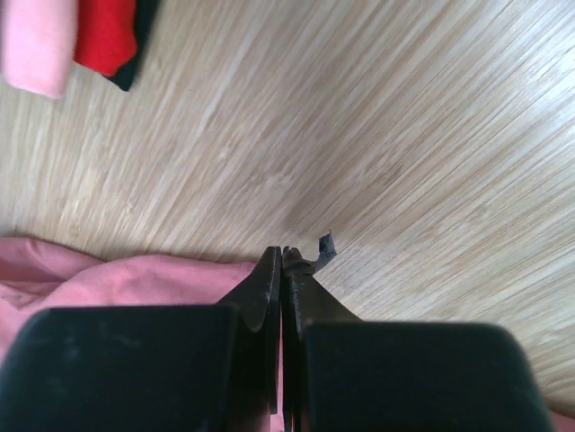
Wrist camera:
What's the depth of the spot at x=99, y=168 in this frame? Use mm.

186 mm

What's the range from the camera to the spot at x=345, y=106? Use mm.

127 mm

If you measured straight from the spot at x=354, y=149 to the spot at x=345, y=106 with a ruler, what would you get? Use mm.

16 mm

